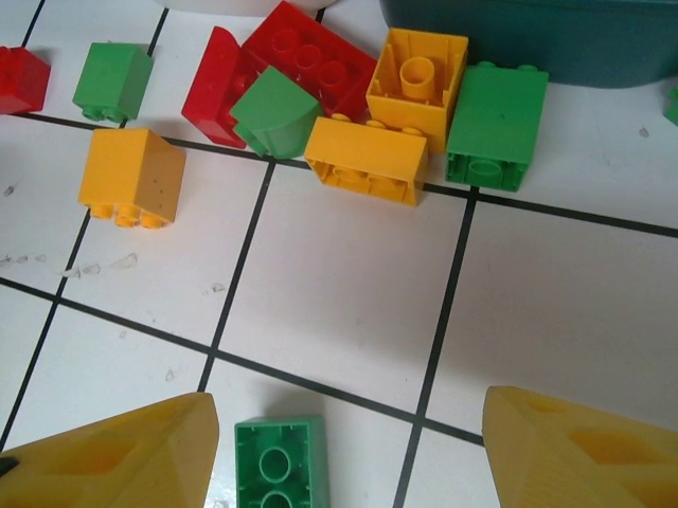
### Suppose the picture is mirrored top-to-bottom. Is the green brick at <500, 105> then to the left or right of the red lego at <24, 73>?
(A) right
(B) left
A

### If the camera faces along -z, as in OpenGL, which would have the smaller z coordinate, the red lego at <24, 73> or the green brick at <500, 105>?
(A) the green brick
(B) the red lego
B

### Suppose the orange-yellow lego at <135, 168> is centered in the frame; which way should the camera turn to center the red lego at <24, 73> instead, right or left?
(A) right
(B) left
B

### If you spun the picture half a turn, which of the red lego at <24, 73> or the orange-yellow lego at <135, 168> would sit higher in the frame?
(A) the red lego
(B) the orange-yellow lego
B

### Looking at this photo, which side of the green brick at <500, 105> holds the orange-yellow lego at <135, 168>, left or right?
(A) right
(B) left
B

